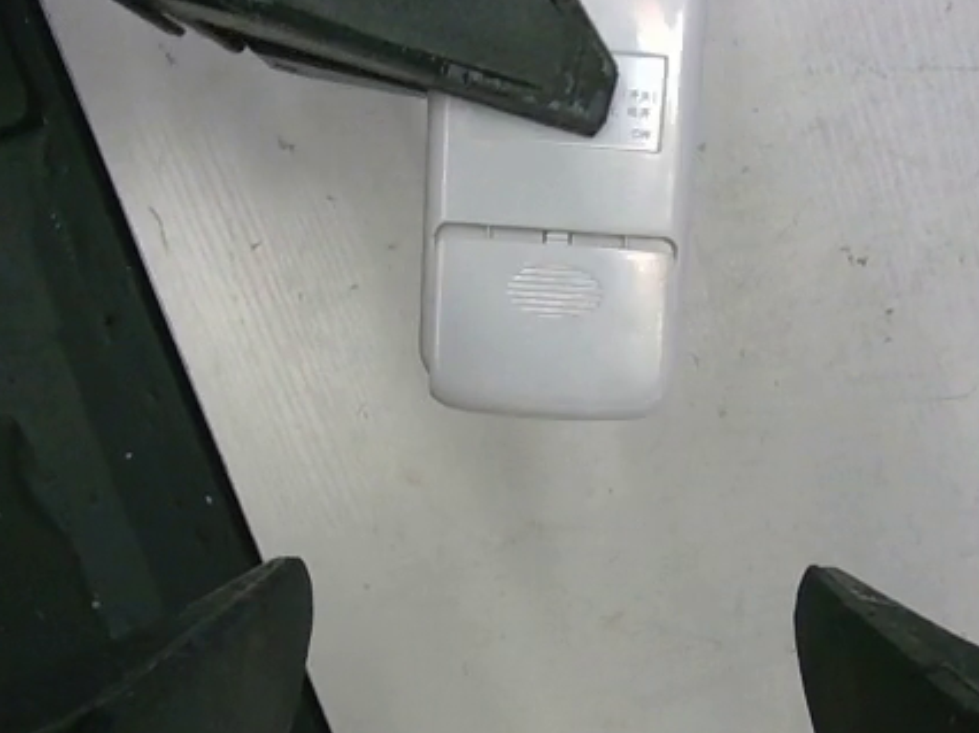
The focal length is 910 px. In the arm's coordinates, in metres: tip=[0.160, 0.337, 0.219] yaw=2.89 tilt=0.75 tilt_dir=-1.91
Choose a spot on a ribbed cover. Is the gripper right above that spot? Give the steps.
Ribbed cover: at (548, 299)
Where the gripper would land: (516, 451)
Gap right in the image ≈ 0.002 m
Gap up in the image ≈ 0.049 m
Image right, in the arm's axes = (cos(yaw), sin(yaw)) = (cos(2.89), sin(2.89)) = (-0.969, 0.249)
Image up, in the arm's axes = (-sin(yaw), cos(yaw)) = (-0.249, -0.969)
Move = gap right * image right + gap up * image up = 0.002 * (-0.969, 0.249) + 0.049 * (-0.249, -0.969) = (-0.014, -0.047) m
Target = tip + move = (0.160, 0.337) + (-0.014, -0.047) = (0.146, 0.290) m
Distance to move = sqrt((-0.014)^2 + (-0.047)^2) = 0.049 m
Lined up (within 0.02 m)? 0.049 >= 0.02, so no
